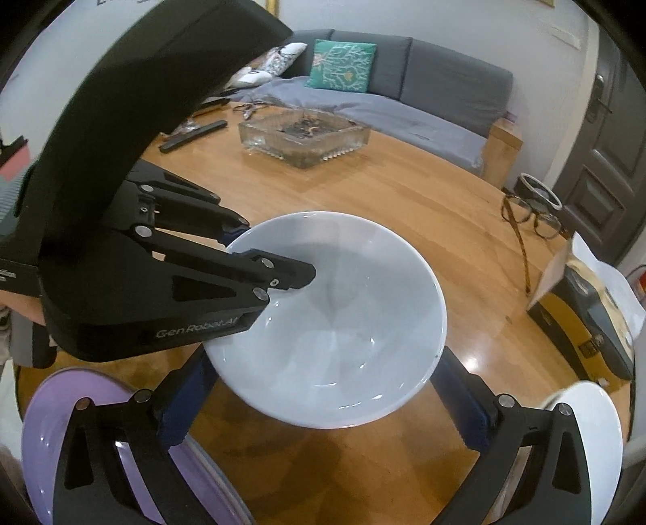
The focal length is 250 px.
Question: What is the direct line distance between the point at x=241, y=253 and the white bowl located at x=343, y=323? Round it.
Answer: Just about 7 cm.

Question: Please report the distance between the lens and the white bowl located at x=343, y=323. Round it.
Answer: Somewhere near 15 cm.

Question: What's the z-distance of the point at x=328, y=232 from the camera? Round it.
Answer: Somewhere near 15 cm.

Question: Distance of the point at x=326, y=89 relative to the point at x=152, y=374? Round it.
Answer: About 160 cm, straight-line.

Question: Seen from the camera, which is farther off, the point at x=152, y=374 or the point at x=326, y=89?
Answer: The point at x=326, y=89, I'd say.

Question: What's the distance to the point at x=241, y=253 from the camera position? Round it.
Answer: Close to 12 cm.

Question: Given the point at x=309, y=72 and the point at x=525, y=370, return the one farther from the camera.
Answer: My answer is the point at x=309, y=72.

